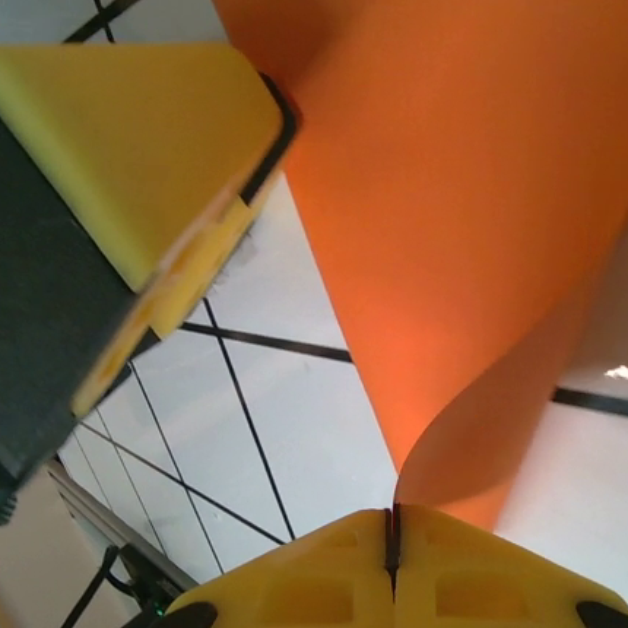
whats the distance gripper tips -> the orange sheet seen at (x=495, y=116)
1: 6.1 in
2: 1.3 in
3: 2.8 in

3

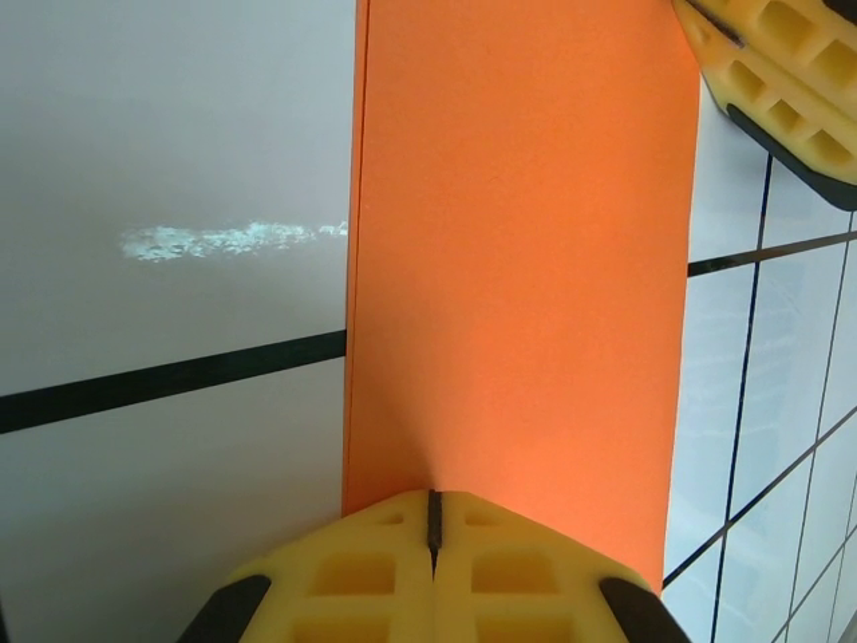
whats the distance gripper tips -> the tile seen at (x=131, y=505)
1: 1.9 in
2: 1.0 in
3: 7.7 in
4: 3.9 in

1

